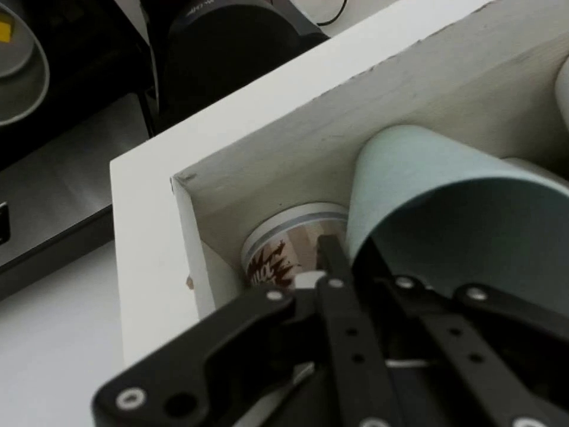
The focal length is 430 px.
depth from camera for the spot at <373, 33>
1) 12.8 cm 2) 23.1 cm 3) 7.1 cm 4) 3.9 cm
2)
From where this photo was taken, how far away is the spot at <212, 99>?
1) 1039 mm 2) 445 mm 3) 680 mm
2)
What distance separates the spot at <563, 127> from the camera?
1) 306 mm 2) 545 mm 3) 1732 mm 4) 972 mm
1)
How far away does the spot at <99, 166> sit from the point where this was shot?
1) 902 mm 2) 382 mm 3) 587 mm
3)
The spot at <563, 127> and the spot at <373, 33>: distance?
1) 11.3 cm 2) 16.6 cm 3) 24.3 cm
2)
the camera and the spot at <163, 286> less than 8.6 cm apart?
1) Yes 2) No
2)
